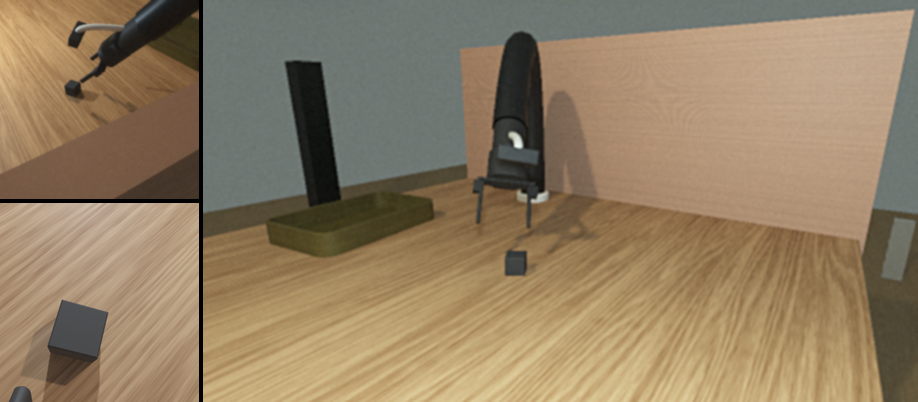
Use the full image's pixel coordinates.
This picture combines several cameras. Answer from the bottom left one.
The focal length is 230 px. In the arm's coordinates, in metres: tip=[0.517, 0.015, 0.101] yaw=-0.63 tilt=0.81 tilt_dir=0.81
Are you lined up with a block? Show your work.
Block: pixel (78, 331)
Going straight down, the gripper lands at: (99, 389)
Gap right in the picture ≈ -0.019 m
Gap up in the picture ≈ 0.036 m
Picture right, in the arm's axes = (cos(yaw), sin(yaw)) = (cos(-0.63), sin(-0.63)) = (0.808, -0.589)
Picture up, in the arm's axes = (-sin(yaw), cos(yaw)) = (0.589, 0.808)
Move = gap right * picture right + gap up * picture up = -0.019 * (0.808, -0.589) + 0.036 * (0.589, 0.808) = (0.006, 0.040) m
Target = tip + move = (0.517, 0.015) + (0.006, 0.040) = (0.523, 0.055) m
Length of the move = sqrt(0.006^2 + 0.040^2) = 0.040 m
Lined up (within 0.02 m)? 0.040 >= 0.02, so no
